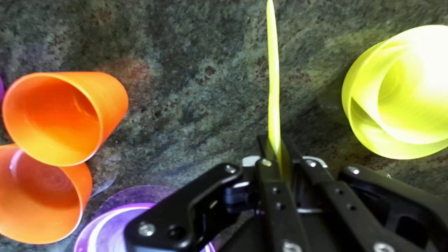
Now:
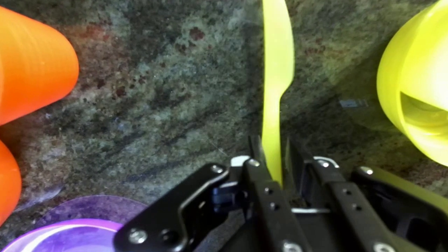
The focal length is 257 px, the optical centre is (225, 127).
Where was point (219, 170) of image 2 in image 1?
[233, 171]
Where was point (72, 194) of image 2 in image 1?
[128, 186]
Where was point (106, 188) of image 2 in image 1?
[151, 181]
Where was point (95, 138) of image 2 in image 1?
[141, 147]
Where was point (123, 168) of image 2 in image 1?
[163, 167]
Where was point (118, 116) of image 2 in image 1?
[157, 130]
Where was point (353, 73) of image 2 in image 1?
[325, 91]
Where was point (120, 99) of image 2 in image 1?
[158, 119]
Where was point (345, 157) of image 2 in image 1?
[323, 150]
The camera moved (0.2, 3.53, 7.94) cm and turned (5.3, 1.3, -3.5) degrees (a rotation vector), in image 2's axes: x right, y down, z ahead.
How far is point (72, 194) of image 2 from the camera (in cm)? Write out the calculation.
Same point in image 1: (128, 186)
Lens distortion: small
With the camera's turn undone = (128, 186) rotated by (-5.3, -1.3, 3.5) degrees = (114, 206)
Shift in x = 114 - 72 = 42 px
Pixels from centre = 114 - 225 = -111 px
Depth = (focal length · move right - pixels from centre · move ahead) / shift = (257 · 0.2 - (-111) · 7.94) / 42 = (51.4 - (-881.34)) / 42 = 932.74 / 42 = 22.2 cm
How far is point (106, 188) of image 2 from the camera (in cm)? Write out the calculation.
Same point in image 1: (151, 181)
Lens distortion: small
With the camera's turn undone = (151, 181) rotated by (-5.3, -1.3, 3.5) degrees = (139, 202)
Shift in x = 139 - 106 = 33 px
Pixels from centre = 139 - 225 = -86 px
Depth = (focal length · move right - pixels from centre · move ahead) / shift = (257 · 0.2 - (-86) · 7.94) / 33 = (51.4 - (-682.84)) / 33 = 734.24 / 33 = 22.2 cm
